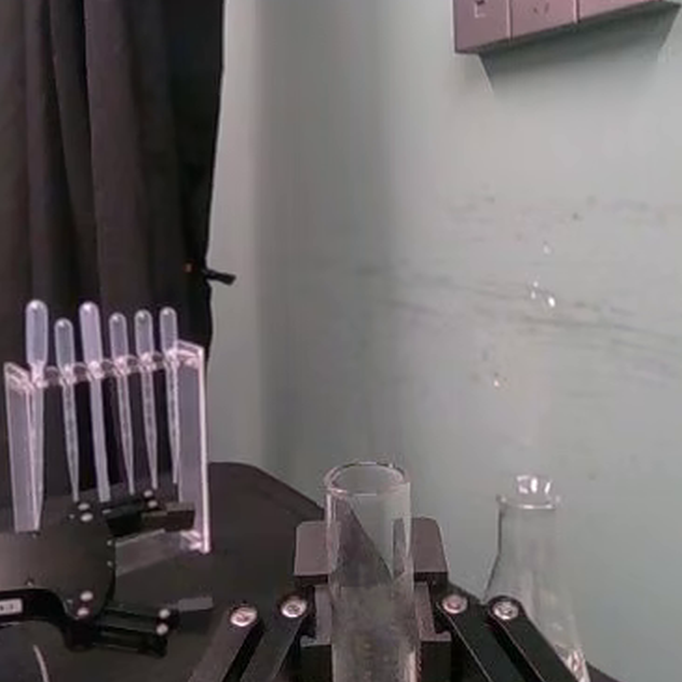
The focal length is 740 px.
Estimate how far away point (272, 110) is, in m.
1.307
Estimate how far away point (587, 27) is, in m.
0.750
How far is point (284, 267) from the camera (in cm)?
132.5
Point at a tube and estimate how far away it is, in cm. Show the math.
Position in the image: (368, 496)
Opposite edges: (330, 579), (412, 575)
Apparent size = √((412 − 330)² + (579 − 575)²) = 82 px
Physical size ≈ 1.6 cm
Distance = focal length × physical size ÷ apparent size = 740 × 1.6 ÷ 82 = 14.4 cm
